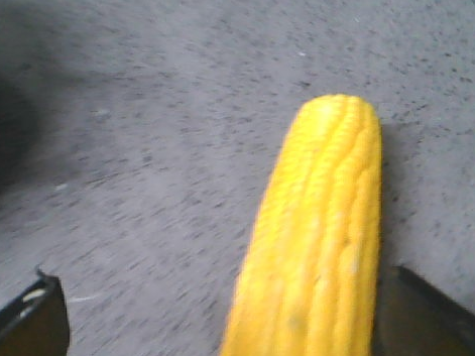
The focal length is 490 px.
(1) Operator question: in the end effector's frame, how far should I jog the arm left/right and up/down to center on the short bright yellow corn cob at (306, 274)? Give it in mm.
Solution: 31 right; 23 down
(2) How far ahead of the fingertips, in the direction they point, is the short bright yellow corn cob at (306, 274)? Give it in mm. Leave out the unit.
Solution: 51
